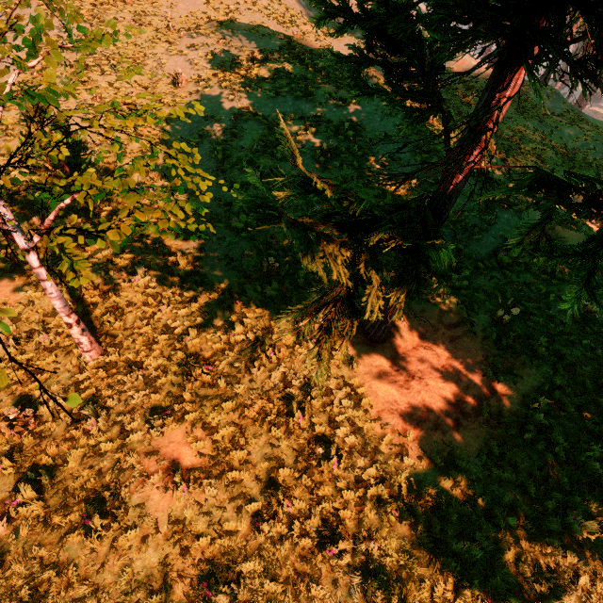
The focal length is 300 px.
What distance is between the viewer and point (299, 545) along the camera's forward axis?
5148 millimetres

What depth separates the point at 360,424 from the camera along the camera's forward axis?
21.0 ft

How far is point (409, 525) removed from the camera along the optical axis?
209 inches

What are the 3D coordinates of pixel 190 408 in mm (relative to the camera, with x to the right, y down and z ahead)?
(-2382, 2301, 6488)

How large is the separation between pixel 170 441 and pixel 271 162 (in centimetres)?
1036

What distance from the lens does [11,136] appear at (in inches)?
472

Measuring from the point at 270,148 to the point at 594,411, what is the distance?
1313cm

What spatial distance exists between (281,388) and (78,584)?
4.37 m

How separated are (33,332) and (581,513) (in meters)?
12.8

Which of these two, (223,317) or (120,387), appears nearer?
(120,387)

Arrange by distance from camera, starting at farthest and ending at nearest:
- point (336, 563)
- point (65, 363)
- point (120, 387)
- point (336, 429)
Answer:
point (65, 363) > point (120, 387) > point (336, 429) > point (336, 563)

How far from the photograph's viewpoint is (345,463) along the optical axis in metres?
5.89

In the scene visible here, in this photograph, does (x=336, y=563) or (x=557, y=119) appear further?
(x=557, y=119)

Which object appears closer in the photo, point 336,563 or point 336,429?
point 336,563

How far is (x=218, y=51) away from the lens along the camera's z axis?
1611cm

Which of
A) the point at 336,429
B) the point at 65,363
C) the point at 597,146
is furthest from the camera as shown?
the point at 597,146

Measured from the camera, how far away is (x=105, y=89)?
45.1 feet

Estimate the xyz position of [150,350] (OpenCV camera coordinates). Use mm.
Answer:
(-3824, 1251, 7625)

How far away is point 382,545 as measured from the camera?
508 centimetres

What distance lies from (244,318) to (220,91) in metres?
12.0

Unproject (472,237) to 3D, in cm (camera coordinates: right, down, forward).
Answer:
(573, -213, 1011)

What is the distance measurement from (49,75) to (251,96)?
42.3 feet

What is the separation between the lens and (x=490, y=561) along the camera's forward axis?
17.1ft
